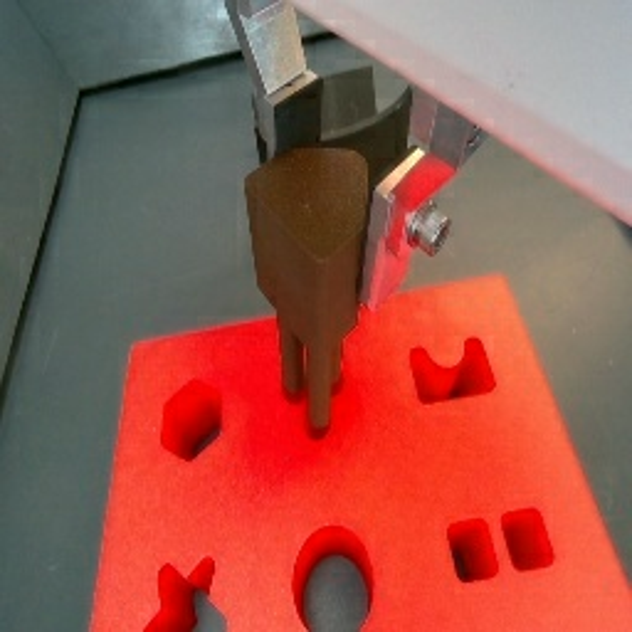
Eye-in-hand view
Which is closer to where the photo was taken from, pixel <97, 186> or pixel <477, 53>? pixel <477, 53>
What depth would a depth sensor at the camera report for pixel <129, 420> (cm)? 21.1
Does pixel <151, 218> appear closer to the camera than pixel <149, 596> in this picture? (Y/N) N
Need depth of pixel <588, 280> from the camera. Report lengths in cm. 28.8
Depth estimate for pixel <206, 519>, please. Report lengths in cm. 18.4
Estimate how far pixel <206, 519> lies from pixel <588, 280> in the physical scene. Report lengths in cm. 29.5
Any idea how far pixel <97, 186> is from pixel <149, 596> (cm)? 32.1
